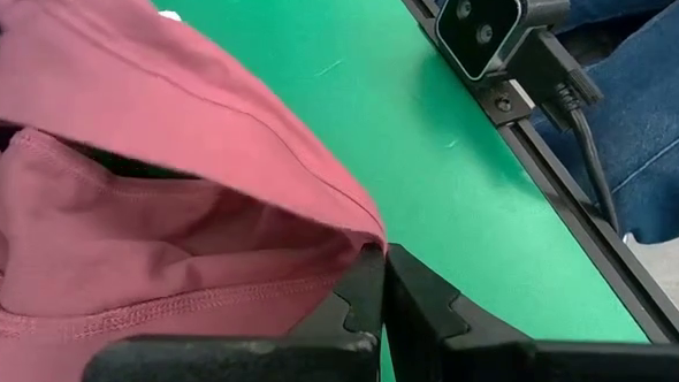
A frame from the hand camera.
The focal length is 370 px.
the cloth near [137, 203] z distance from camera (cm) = 13
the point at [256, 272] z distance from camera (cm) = 13
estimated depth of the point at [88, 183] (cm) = 13
